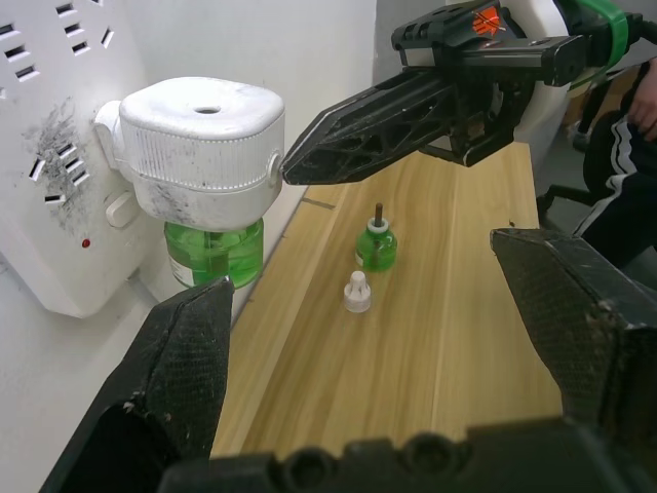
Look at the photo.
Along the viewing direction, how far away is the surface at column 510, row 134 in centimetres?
17.1 centimeters
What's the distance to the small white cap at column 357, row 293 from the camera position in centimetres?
38.7 centimeters
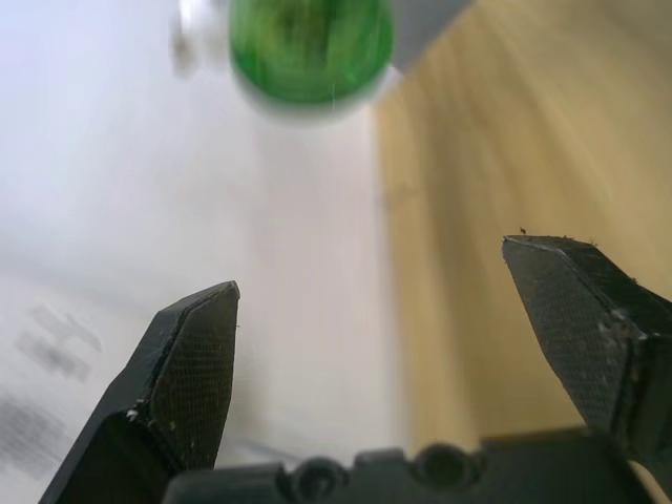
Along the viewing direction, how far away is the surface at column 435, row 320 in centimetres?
33.4 centimeters
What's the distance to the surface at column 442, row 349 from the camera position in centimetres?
31.4 centimeters
